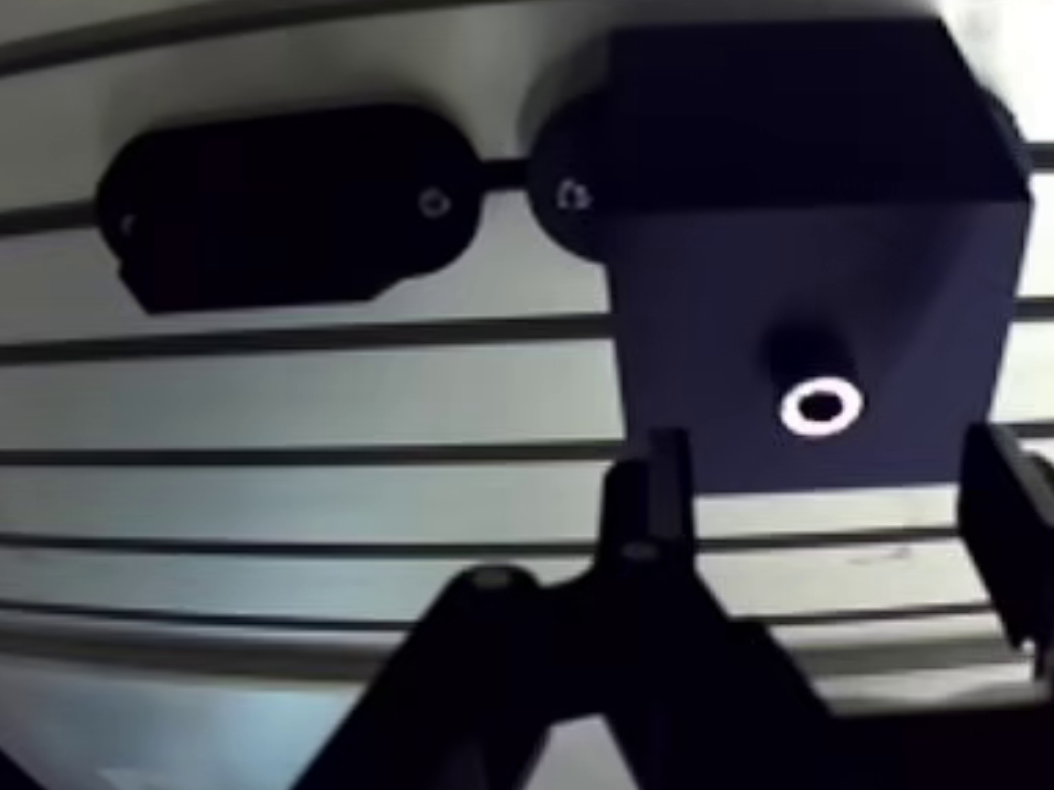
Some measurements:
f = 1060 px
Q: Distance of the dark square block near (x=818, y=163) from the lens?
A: around 18.1 cm
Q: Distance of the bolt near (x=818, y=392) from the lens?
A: around 19.5 cm
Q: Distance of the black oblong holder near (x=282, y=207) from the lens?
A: around 24.0 cm
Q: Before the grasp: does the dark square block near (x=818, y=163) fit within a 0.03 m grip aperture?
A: no
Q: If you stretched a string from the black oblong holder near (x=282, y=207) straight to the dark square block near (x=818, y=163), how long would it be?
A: around 13.1 cm
